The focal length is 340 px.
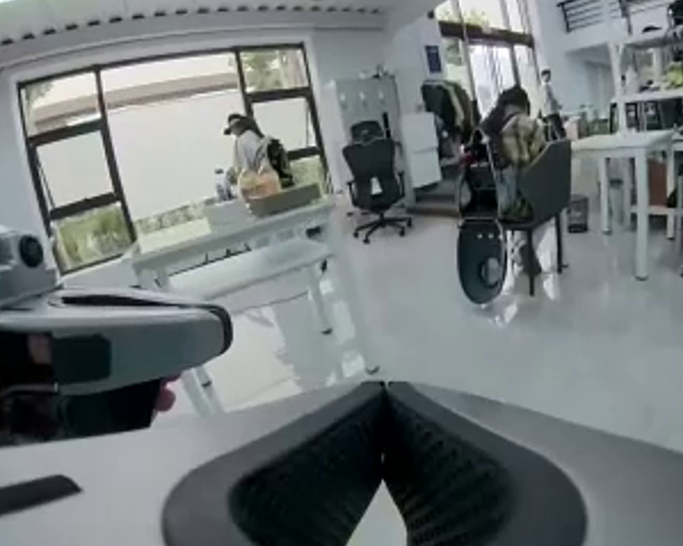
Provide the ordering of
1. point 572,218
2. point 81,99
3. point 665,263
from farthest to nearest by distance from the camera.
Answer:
1. point 81,99
2. point 572,218
3. point 665,263

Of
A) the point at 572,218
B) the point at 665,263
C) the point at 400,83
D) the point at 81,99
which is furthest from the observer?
the point at 400,83

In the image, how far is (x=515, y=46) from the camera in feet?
16.389

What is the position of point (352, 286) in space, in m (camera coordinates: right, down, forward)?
(0.046, 0.058, 1.449)

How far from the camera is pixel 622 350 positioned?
3.695ft

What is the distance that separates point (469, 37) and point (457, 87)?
1.123 m

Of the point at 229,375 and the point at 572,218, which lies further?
the point at 572,218

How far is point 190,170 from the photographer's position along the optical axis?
4.007 meters

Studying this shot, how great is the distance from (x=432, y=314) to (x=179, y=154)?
11.870 feet

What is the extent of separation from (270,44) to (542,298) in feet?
14.591

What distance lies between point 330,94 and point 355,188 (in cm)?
141.1

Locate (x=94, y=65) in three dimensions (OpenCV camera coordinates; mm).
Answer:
(-2994, -2286, 3203)

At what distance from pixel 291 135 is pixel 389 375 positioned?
3876 mm

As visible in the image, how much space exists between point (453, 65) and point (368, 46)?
5.374ft

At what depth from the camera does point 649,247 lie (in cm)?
176.8

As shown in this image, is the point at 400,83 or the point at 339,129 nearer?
the point at 339,129

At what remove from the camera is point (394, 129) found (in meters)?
4.312

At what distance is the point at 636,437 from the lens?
2.585 feet

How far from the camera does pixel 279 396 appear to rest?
1551 millimetres

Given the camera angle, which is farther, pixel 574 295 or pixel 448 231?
pixel 448 231

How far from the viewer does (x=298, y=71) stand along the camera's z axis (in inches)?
168.53

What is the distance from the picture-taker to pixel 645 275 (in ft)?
4.840

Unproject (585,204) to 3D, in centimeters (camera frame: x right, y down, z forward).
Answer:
(195.2, -50.3, 230.1)
